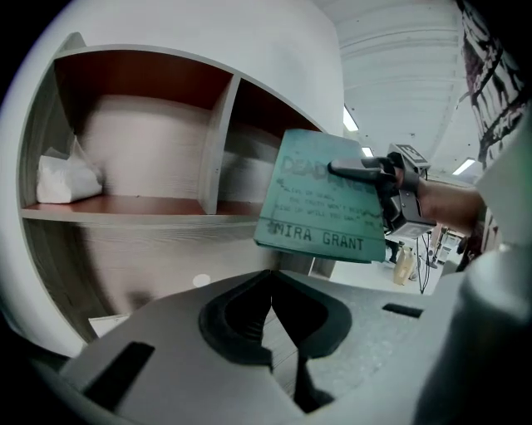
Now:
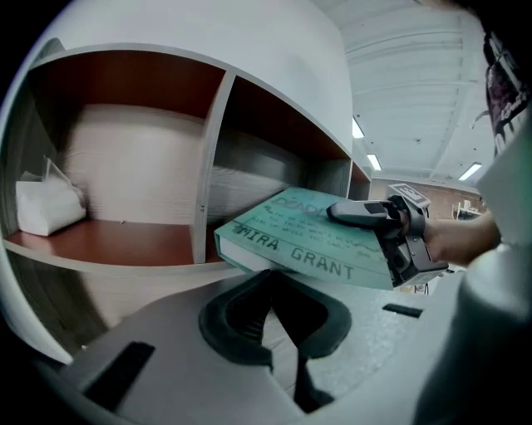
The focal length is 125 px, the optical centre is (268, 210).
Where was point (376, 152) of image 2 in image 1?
[371, 145]
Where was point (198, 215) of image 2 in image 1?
[213, 177]
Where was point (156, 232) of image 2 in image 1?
[170, 202]
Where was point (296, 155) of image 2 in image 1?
hidden
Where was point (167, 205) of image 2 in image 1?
[178, 182]
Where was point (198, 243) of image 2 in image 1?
[212, 199]
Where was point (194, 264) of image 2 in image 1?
[207, 215]
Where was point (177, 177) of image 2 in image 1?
[188, 158]
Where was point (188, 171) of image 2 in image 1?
[197, 154]
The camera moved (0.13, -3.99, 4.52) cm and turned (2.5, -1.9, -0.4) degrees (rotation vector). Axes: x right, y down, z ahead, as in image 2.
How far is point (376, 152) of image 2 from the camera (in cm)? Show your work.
Match in image 1: (371, 145)
Lens distortion: too large to triangulate
Estimated depth ≈ 274.8 cm
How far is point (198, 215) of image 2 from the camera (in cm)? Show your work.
Match in image 1: (213, 177)
Lens distortion: too large to triangulate
Estimated depth ≈ 10.6 cm
